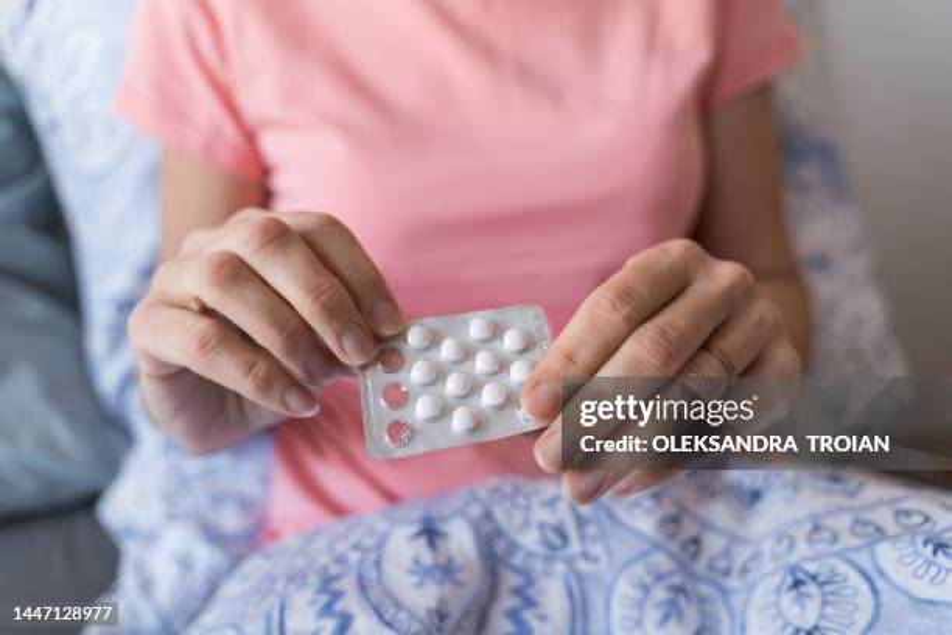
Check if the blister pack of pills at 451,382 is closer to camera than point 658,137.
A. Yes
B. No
A
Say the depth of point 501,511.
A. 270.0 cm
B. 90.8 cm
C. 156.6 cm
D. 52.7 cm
D
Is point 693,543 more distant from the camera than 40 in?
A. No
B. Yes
A
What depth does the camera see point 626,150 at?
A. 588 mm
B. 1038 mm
A
